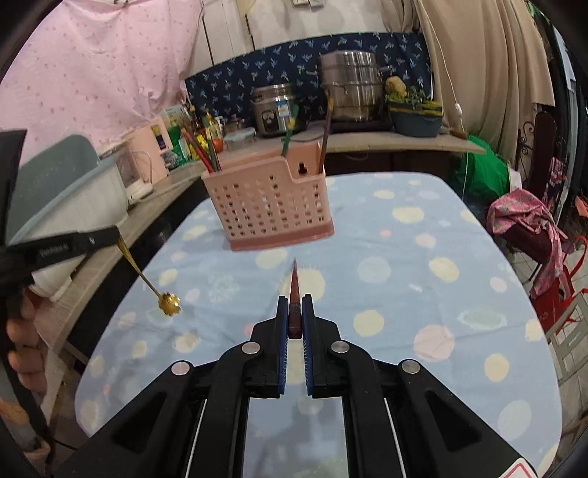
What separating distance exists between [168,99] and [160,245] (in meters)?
0.956

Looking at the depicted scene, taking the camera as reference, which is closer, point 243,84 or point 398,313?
point 398,313

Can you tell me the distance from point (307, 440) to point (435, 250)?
30.0 cm

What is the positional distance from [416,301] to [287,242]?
22.3 centimetres

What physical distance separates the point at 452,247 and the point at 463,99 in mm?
1125

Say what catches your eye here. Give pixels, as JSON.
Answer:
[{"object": "dark chopstick", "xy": [295, 291]}, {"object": "gold spoon", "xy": [147, 279]}]

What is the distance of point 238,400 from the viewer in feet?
0.165

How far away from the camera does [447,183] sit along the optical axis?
871mm

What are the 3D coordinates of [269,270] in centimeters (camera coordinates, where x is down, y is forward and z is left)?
(3.5, 34.1, 4.0)

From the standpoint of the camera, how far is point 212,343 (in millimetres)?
255

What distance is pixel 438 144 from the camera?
64.8 cm

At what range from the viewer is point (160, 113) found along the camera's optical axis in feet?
3.117

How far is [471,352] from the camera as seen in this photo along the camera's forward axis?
169 mm

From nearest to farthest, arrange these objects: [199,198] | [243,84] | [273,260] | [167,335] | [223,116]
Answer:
[167,335]
[273,260]
[199,198]
[243,84]
[223,116]

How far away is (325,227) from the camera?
37.2 cm

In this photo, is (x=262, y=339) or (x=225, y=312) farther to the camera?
(x=225, y=312)

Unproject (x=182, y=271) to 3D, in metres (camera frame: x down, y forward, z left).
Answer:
(0.045, 0.384, 0.209)

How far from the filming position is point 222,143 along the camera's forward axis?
997 mm
